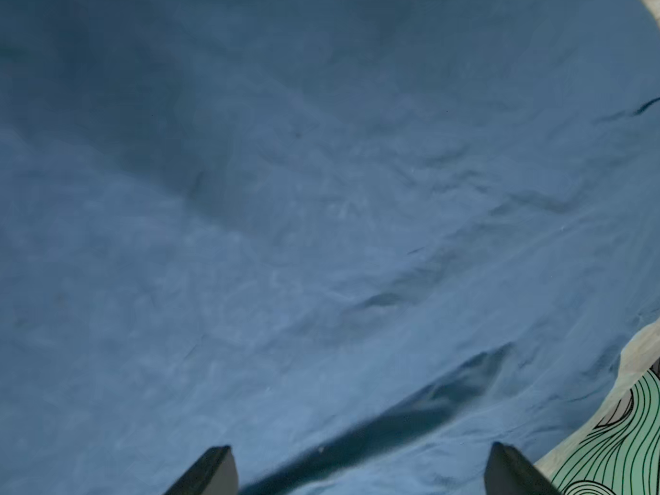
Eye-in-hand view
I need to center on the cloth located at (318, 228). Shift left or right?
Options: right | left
left
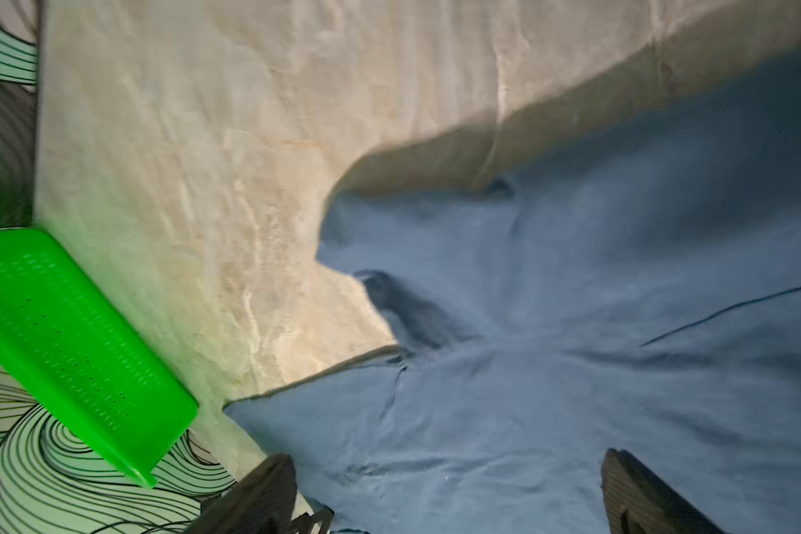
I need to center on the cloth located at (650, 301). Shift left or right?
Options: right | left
right
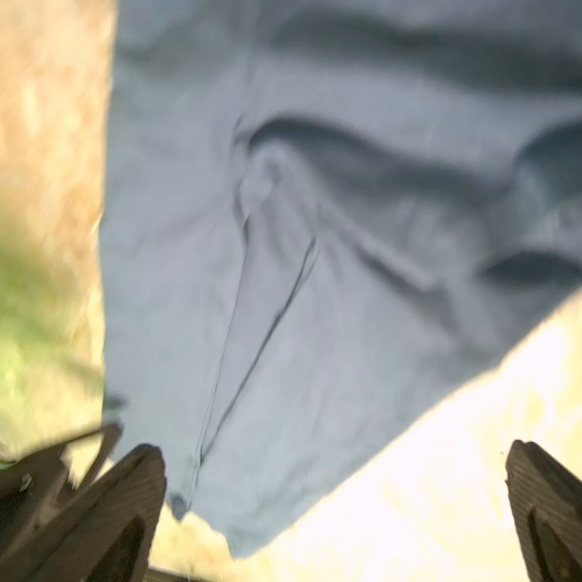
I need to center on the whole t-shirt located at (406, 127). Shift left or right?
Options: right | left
right
